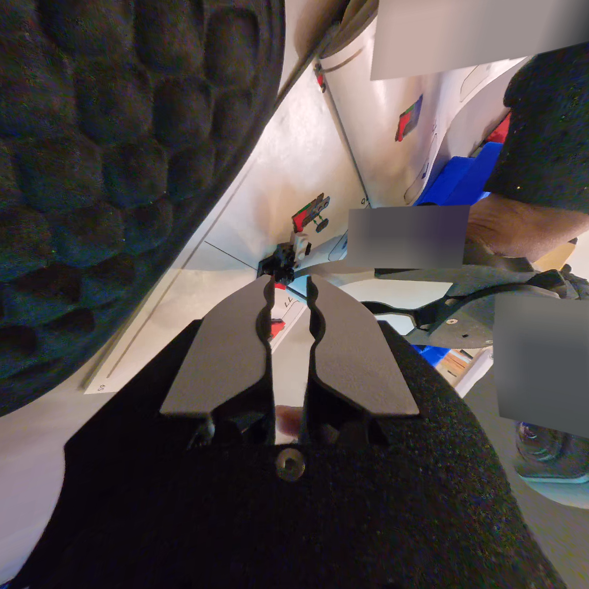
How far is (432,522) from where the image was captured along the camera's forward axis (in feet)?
0.139

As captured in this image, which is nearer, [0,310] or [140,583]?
[140,583]

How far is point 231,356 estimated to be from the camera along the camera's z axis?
3.10 inches

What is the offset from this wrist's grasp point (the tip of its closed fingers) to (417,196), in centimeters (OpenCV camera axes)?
(9.8, -6.7, 4.9)

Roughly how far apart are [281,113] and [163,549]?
5.40 inches

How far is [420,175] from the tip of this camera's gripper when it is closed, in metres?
0.126

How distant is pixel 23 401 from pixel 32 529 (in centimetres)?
13.0

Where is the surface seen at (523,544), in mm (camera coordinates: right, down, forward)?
(40, 43, 43)

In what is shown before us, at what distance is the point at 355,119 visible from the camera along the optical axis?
0.403ft

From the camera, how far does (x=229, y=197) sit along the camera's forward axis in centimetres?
11.2

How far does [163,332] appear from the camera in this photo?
0.129 metres

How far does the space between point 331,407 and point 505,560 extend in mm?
40

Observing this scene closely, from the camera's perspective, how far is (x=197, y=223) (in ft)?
0.309

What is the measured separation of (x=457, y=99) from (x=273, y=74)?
0.621 ft

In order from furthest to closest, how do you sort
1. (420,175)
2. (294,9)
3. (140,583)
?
(420,175) → (294,9) → (140,583)

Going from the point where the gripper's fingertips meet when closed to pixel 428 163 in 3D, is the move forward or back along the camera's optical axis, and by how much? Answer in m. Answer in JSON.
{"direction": "forward", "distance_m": 0.040}

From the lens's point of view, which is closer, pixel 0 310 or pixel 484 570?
pixel 484 570

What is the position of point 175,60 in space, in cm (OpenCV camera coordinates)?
(-3.0, -5.9, 6.3)

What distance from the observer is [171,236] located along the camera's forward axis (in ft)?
0.290

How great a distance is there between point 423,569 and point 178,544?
39 millimetres

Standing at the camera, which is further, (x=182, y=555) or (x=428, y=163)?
(x=428, y=163)

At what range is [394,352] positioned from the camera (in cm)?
8.0

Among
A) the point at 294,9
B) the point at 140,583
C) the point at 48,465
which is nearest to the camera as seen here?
the point at 140,583

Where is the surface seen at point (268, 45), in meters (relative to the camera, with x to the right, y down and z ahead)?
(-0.008, -0.076, 0.076)

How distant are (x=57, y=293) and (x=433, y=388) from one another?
0.112m

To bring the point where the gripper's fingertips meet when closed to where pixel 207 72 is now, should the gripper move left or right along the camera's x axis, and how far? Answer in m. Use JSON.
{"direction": "left", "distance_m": 0.023}

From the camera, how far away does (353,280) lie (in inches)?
5.41
